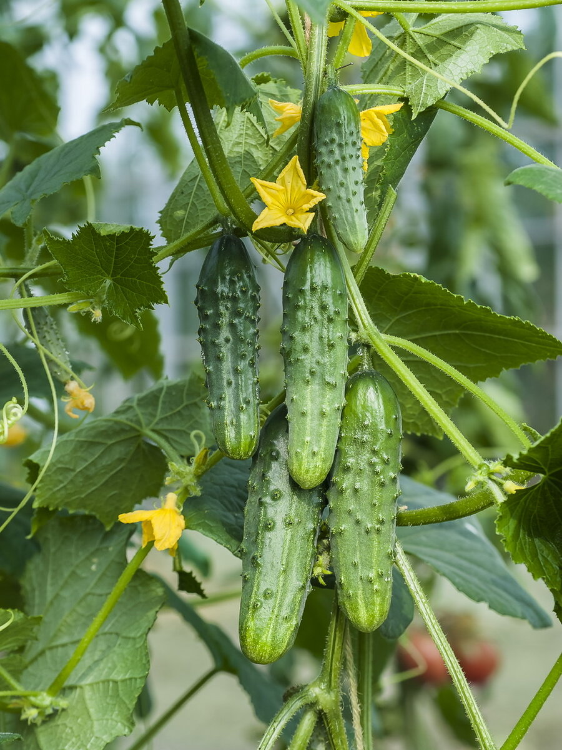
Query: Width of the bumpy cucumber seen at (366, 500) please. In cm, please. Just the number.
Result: 2.8
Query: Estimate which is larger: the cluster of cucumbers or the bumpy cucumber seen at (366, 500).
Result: cluster of cucumbers
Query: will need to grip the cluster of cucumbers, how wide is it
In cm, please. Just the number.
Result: 7.7
